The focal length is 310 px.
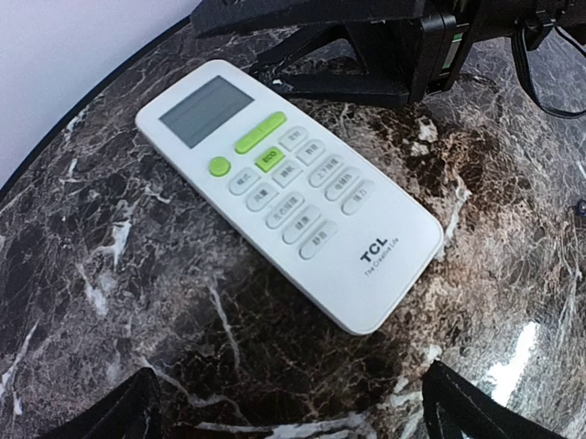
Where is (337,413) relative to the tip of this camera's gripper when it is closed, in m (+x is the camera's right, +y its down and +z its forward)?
(0.017, 0.019, 0.010)

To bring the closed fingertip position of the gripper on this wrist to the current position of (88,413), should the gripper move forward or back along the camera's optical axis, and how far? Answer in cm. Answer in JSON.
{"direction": "back", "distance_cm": 3.3}

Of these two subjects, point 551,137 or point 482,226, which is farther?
point 551,137

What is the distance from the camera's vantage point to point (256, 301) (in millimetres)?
118

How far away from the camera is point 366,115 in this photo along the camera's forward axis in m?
0.150

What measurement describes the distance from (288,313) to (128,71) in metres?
0.167

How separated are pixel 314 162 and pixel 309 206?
0.74 inches

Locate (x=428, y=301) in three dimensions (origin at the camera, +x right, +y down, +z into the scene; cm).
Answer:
(5.9, 3.3, 11.8)

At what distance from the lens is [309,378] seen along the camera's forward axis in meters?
0.107

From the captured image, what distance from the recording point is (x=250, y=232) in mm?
111

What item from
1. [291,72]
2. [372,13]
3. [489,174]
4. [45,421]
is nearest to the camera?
[372,13]

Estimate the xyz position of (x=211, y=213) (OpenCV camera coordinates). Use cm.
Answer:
(-3.1, -0.3, 13.0)

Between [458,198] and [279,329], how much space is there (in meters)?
0.101

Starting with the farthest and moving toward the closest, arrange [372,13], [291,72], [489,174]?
[291,72], [489,174], [372,13]

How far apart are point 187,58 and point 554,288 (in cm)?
24.2

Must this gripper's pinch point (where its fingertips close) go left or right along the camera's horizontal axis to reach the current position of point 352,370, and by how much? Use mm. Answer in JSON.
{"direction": "right", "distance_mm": 23}

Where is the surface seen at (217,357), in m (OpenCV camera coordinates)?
(-0.026, 0.052, 0.110)

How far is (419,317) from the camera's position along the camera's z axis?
0.115 meters

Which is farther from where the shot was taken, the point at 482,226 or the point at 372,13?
the point at 482,226

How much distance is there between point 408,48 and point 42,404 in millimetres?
222

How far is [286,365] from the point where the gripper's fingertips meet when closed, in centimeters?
1.7

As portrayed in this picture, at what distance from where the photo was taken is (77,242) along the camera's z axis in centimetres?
12.4

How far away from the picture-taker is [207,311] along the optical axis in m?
0.116

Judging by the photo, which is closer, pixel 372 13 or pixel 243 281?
pixel 372 13

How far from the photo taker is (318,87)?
0.142 m

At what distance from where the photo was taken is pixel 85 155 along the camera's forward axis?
141 millimetres

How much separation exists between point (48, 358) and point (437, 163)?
0.207 metres
